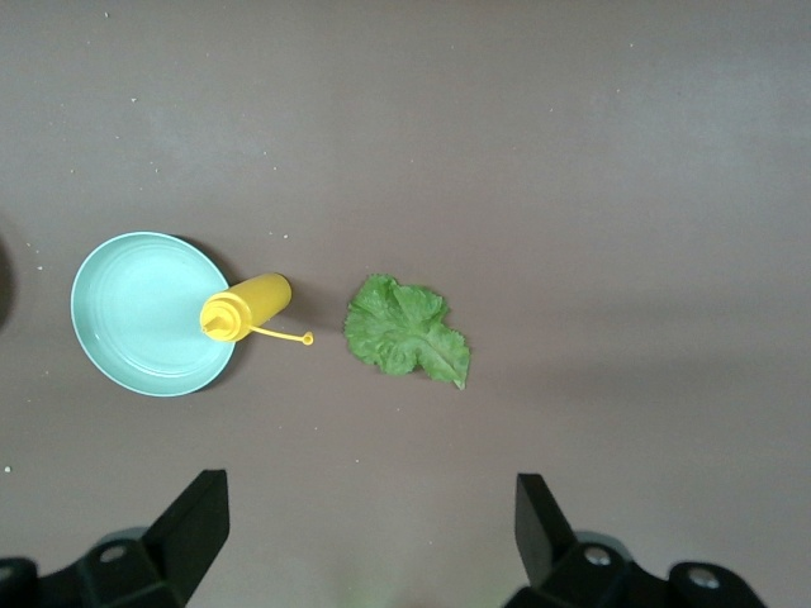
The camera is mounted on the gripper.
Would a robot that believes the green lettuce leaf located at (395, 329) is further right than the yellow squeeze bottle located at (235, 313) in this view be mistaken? no
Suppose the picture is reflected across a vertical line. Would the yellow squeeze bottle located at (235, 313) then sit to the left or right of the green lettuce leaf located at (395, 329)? right
